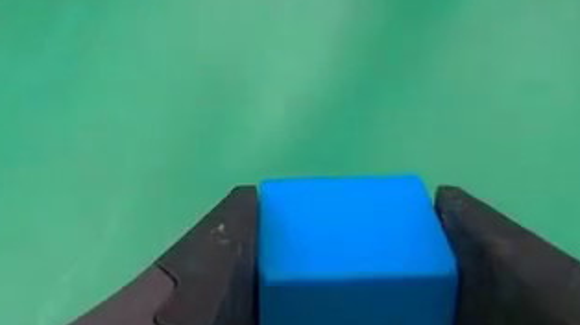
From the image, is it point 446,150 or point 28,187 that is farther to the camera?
point 446,150

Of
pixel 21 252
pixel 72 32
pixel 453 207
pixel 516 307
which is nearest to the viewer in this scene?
pixel 516 307

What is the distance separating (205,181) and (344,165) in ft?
0.174

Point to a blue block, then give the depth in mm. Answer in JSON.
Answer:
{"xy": [353, 287], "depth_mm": 87}

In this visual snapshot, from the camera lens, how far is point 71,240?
19.5 centimetres

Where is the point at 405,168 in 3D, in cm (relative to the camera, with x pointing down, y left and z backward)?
(0.2, -4.5, -23.4)

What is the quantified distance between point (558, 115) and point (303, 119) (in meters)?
0.116

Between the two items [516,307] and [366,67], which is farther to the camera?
[366,67]

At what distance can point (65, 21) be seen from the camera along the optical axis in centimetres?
24.2

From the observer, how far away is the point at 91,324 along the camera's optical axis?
0.062m

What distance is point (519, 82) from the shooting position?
0.882ft

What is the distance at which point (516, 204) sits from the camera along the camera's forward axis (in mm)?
234

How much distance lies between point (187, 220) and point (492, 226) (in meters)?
0.135

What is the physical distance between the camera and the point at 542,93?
0.879ft

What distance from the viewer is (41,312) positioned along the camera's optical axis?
18.2 centimetres

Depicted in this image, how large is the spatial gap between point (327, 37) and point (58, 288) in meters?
0.149

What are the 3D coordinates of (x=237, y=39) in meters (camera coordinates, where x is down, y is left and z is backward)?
(-0.052, 0.022, -0.252)

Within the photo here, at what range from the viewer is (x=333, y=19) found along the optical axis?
0.269 metres
